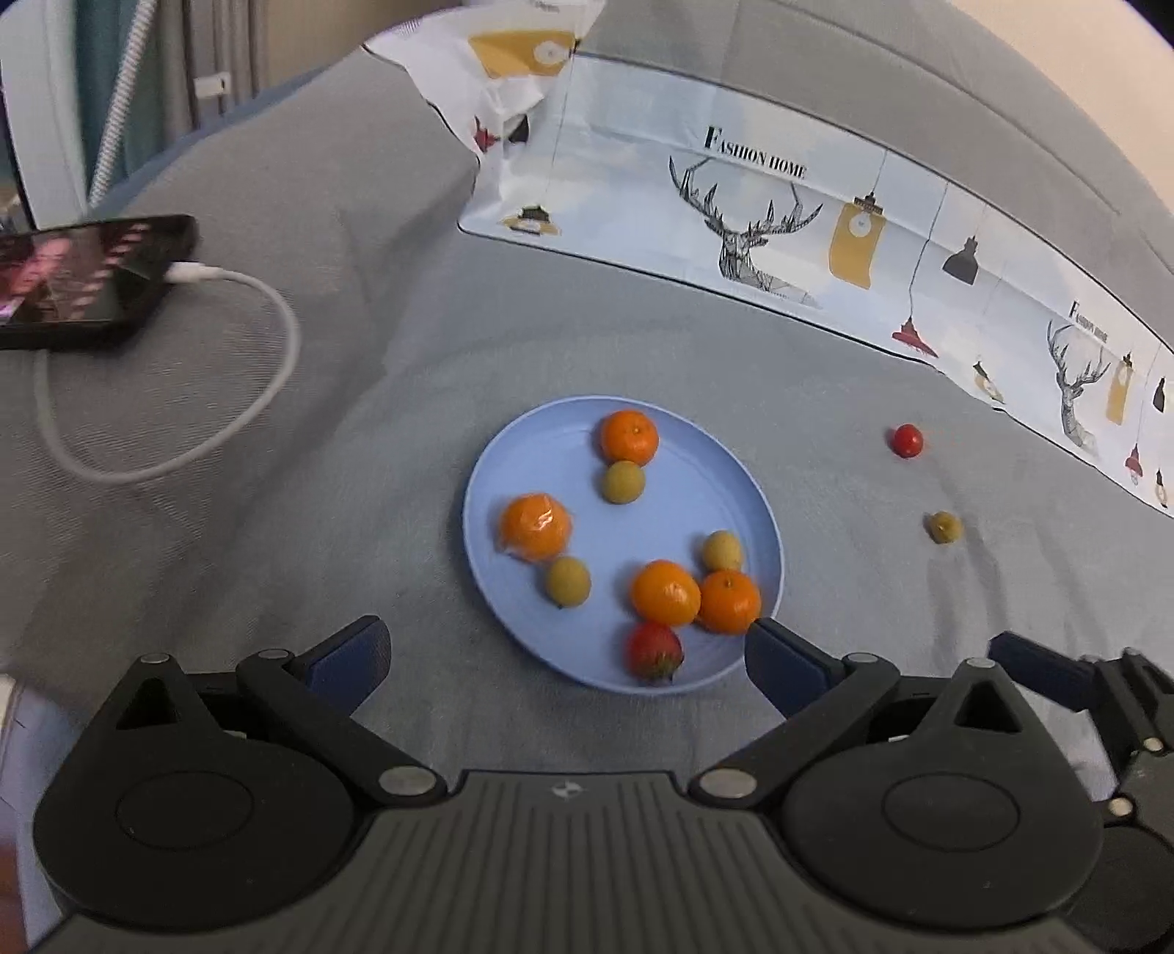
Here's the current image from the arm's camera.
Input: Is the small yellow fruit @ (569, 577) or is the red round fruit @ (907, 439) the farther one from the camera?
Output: red round fruit
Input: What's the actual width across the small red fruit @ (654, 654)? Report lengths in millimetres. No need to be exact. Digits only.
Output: 31
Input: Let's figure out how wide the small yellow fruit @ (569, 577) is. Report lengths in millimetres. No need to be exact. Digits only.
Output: 24
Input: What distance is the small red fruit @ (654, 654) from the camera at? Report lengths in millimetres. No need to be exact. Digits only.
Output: 271
